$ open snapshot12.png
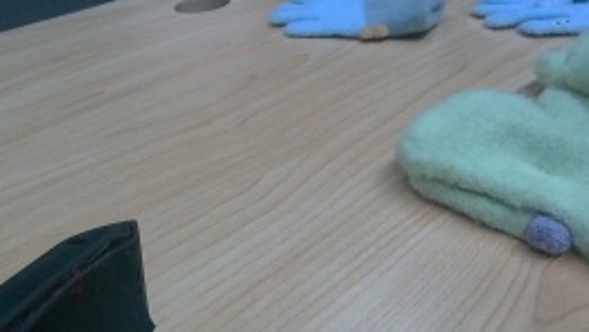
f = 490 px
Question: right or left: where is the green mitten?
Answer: Right

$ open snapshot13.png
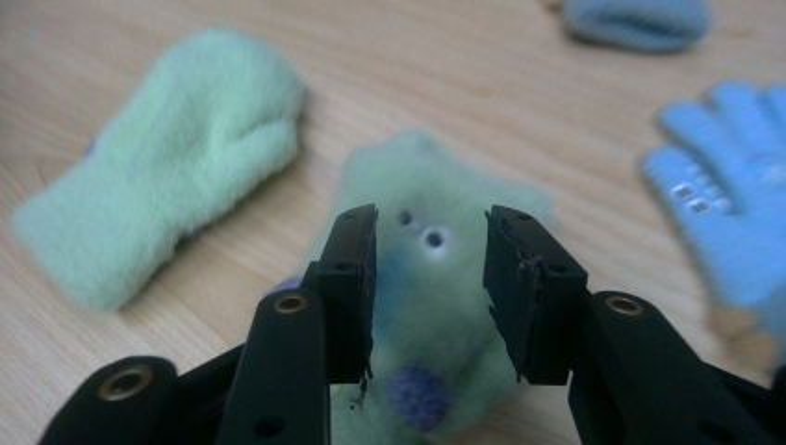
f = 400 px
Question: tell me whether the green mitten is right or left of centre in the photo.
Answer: Left

